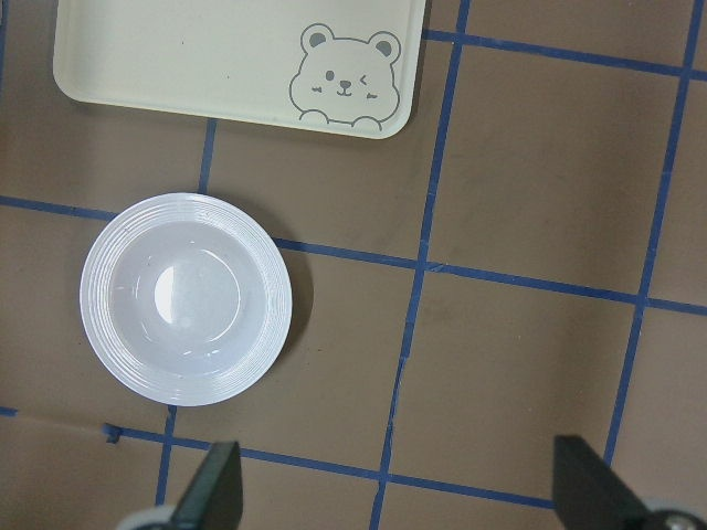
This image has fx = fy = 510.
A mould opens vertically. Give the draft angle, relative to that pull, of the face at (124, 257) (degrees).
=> 67
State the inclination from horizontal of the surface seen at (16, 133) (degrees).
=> 0
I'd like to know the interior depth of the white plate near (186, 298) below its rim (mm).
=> 24
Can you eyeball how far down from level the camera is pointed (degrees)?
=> 85
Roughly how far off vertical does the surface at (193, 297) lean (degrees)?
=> 89
